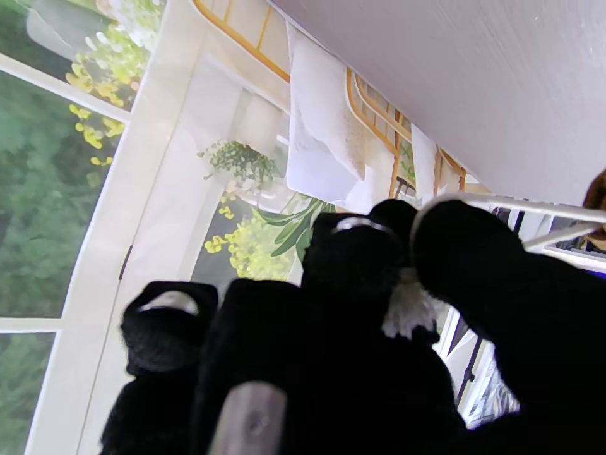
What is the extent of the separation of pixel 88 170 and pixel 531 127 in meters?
0.586

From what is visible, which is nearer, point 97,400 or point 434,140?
point 97,400

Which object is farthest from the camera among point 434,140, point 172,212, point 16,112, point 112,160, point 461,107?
point 434,140

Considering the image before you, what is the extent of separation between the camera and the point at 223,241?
1.488ft

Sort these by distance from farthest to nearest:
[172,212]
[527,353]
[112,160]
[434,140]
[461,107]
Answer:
[434,140] → [461,107] → [172,212] → [112,160] → [527,353]

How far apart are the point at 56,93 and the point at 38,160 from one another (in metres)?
0.062

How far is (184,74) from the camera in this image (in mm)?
375

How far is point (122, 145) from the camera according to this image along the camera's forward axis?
34.1cm

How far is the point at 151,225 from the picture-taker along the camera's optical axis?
37.9 centimetres

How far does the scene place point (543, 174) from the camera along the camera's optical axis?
677 mm

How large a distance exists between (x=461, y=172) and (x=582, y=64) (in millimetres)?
480

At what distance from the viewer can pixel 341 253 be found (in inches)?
3.09

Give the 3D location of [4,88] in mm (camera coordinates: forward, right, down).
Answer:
(270, -244, -113)

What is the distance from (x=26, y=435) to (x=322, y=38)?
556mm

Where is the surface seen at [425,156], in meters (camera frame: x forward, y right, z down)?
(0.754, 0.265, -0.154)

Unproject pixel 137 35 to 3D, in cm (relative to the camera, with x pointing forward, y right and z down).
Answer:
(33.6, -16.6, -19.2)

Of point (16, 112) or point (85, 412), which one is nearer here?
point (16, 112)

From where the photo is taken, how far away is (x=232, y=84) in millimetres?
418

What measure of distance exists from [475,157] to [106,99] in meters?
0.659

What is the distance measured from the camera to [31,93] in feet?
0.929

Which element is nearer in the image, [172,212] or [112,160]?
[112,160]

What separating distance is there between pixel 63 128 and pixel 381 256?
0.338 metres

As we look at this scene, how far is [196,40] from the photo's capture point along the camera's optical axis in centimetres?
37.9
